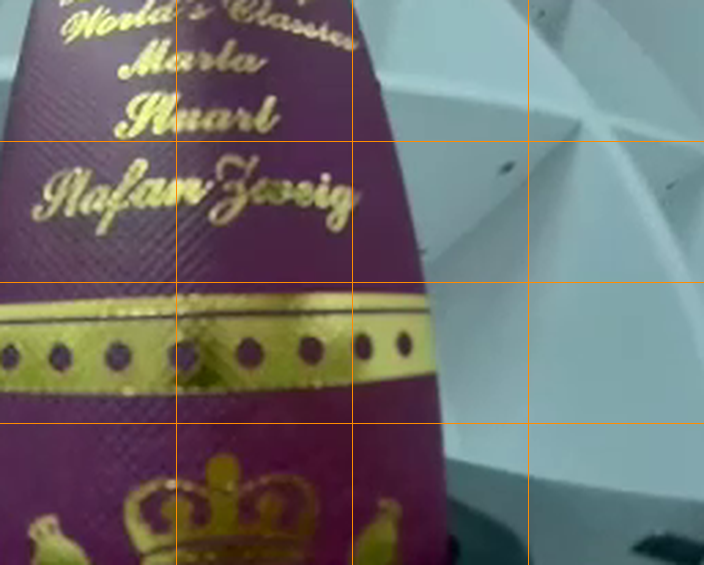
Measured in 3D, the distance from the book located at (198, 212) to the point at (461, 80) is 398 mm.
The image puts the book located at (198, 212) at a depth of 52 mm.
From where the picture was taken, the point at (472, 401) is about 424 mm away.
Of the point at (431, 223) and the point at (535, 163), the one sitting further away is the point at (431, 223).
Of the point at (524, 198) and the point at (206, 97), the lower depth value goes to the point at (206, 97).
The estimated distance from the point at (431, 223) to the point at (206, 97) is 350 mm.
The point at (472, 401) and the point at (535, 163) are 224 mm apart.
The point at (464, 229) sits 413 mm from the camera.
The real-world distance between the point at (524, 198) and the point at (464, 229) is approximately 73 mm.
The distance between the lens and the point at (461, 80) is 385 mm.
